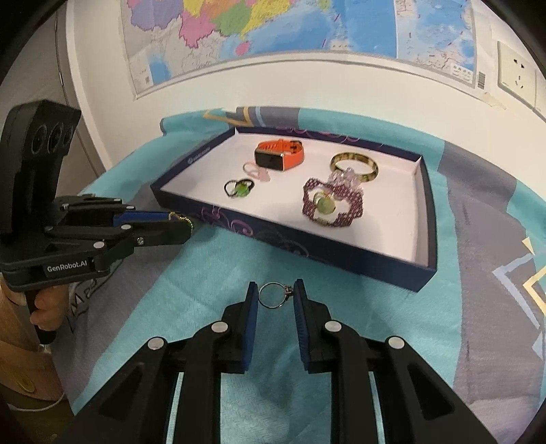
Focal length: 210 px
Which is the closer of the two, the spot at (216,106) or the spot at (379,231)?
(A) the spot at (379,231)
(B) the spot at (216,106)
Answer:
A
quick check: the spot at (299,289) or the spot at (229,213) closer to cam?
(A) the spot at (299,289)
(B) the spot at (229,213)
Answer:
A
If you stretched a string from the spot at (232,252) straight to the spot at (288,373), how long would it be?
(A) 10.8cm
(B) 6.7cm
(C) 4.1cm
Answer:
A
Camera-to-spot at (232,252) range?
(A) 9.2cm
(B) 4.8cm
(C) 17.8cm
(D) 2.5cm
Answer:
C
What's the camera's distance to the spot at (288,373)?
(A) 10.8cm
(B) 22.4cm
Answer:
A
Is it more than 20cm from the camera to the spot at (379,305)?
(A) Yes
(B) No
Answer:
B
